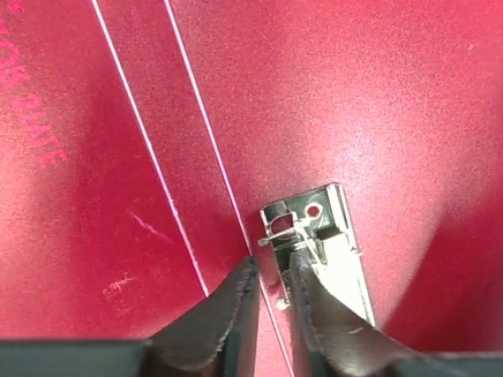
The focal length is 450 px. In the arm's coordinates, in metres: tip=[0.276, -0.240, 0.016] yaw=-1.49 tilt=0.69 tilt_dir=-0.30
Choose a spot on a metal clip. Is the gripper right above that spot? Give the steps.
Metal clip: pixel (321, 242)
Spot straight below the gripper: (271, 266)
Error right in the image ≈ 0.015 m
Error up in the image ≈ 0.009 m
Image right, in the arm's axes = (cos(yaw), sin(yaw)) = (cos(-1.49), sin(-1.49)) = (0.081, -0.997)
Image up, in the arm's axes = (-sin(yaw), cos(yaw)) = (0.997, 0.081)
Move = error right × image right + error up × image up = 0.015 × (0.081, -0.997) + 0.009 × (0.997, 0.081) = (0.010, -0.014) m
New position = tip + move = (0.276, -0.240) + (0.010, -0.014) = (0.286, -0.254) m
Distance to move = √(0.010² + (-0.014)²) = 0.017 m
Lined up (within 0.02 m)? 0.017 < 0.02, so yes
